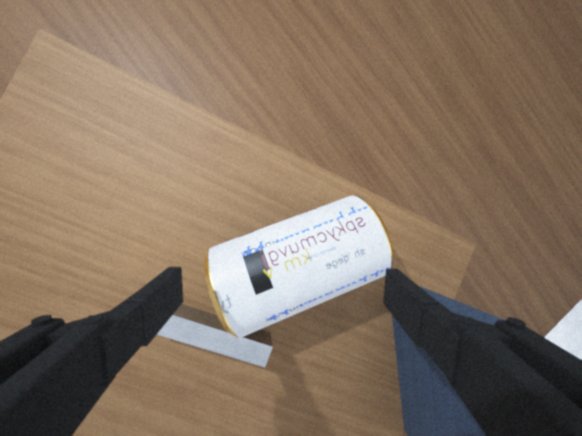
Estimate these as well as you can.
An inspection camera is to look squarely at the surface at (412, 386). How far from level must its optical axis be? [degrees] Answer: 0°
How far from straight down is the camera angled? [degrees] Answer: 8°
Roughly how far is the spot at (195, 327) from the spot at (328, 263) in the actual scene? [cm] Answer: 11.1 centimeters
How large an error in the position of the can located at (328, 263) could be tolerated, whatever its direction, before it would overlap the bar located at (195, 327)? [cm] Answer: 0.7 centimeters
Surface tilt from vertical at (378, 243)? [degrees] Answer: 88°
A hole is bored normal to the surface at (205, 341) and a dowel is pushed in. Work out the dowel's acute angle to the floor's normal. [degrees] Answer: 0°
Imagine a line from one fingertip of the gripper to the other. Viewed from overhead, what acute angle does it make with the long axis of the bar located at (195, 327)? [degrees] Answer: 20°
